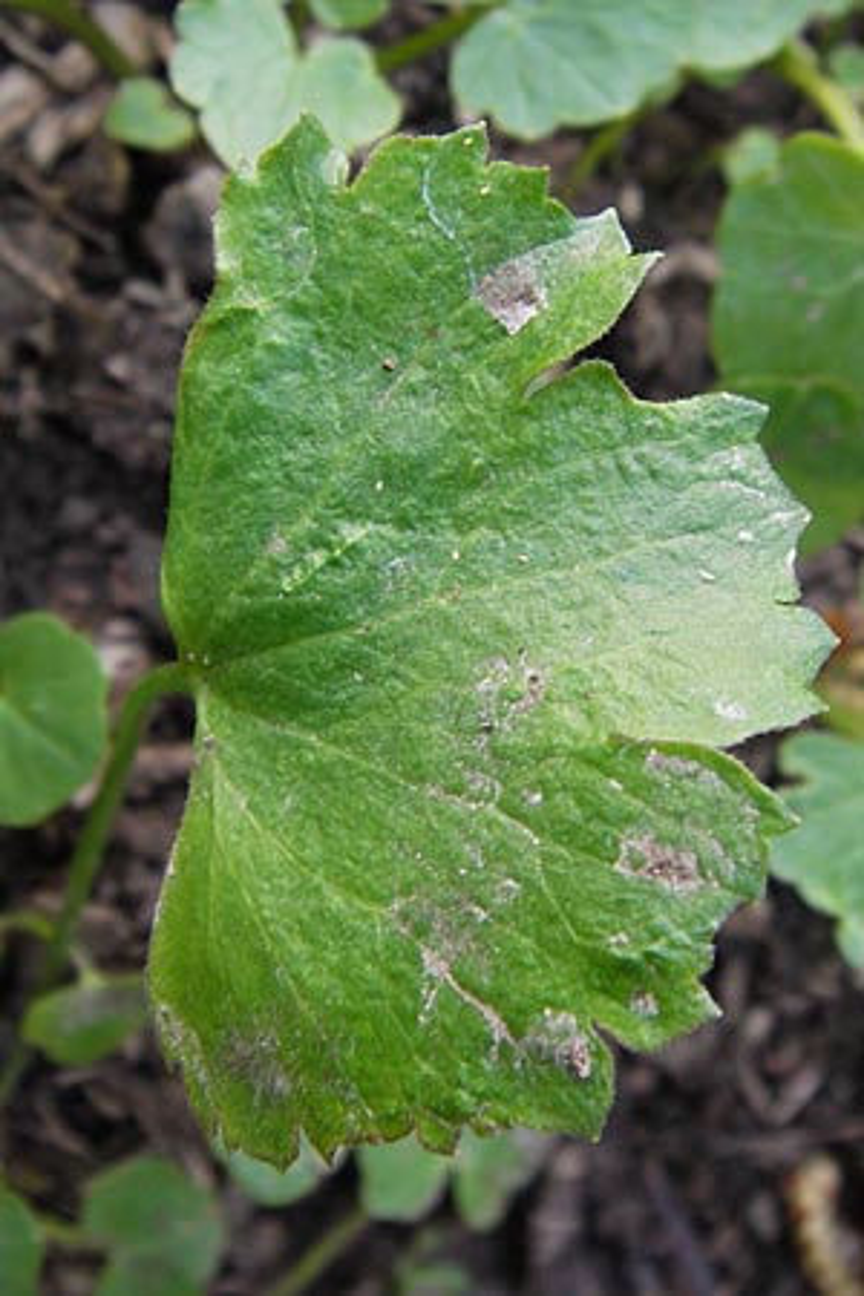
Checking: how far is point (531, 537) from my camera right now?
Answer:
149mm
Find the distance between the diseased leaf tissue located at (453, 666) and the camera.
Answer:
149mm
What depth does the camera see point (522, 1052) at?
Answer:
145mm
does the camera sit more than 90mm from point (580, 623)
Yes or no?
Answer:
yes
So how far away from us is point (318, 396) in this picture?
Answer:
152mm
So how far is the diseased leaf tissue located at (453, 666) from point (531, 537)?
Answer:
9mm
